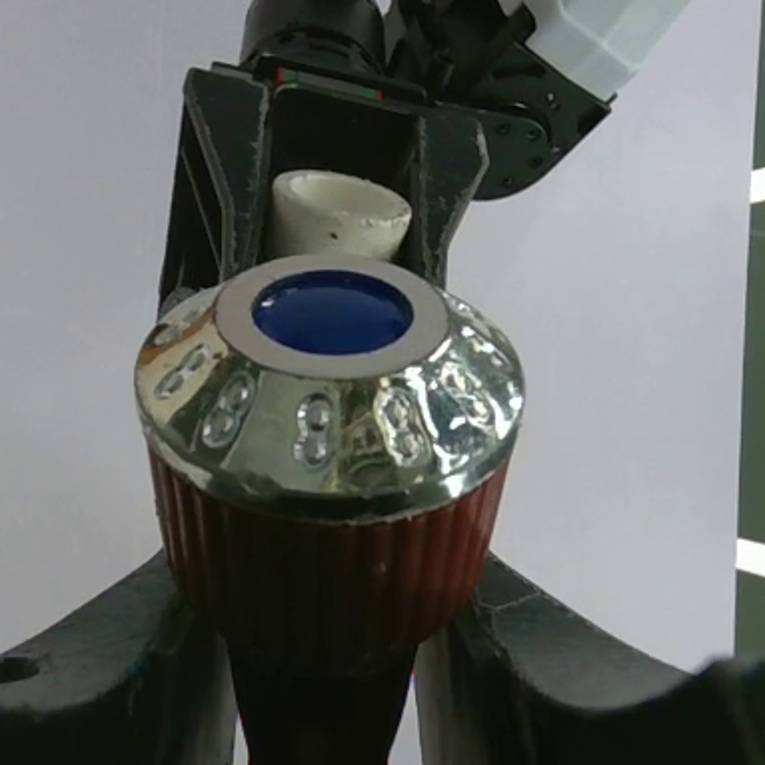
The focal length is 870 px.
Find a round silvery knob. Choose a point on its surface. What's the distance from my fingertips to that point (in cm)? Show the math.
Where the fingertips would meet: at (326, 504), depth ≈ 15.0 cm
Round silvery knob: at (324, 378), depth ≈ 7.6 cm
Ahead = object depth - fingertip depth = 7.6 - 15.0 = -7.4 cm
Right of the fingertips ≈ 0.1 cm
Down from the fingertips ≈ -1.9 cm
Straight-line distance = √(ahead² + right² + down²) = √((-7.4)² + 0.1² + (-1.9)²) = 7.6 cm
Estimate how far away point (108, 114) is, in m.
0.805
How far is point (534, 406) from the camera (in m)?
0.891
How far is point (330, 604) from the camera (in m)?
0.081
